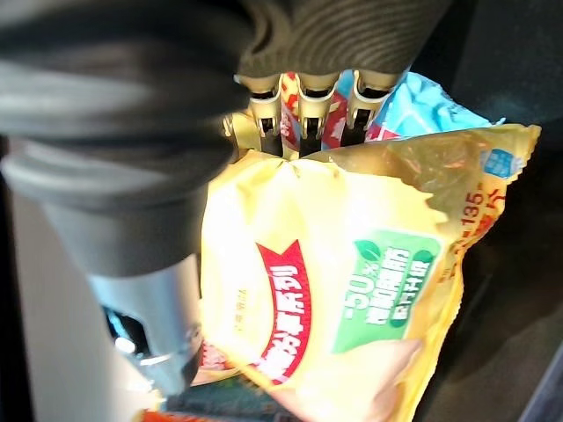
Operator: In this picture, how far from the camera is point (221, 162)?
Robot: ~6.1 cm
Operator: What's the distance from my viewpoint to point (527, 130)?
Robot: ~11.7 cm
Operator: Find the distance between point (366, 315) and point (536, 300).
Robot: ~8.3 cm
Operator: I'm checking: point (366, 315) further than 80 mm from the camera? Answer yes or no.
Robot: yes
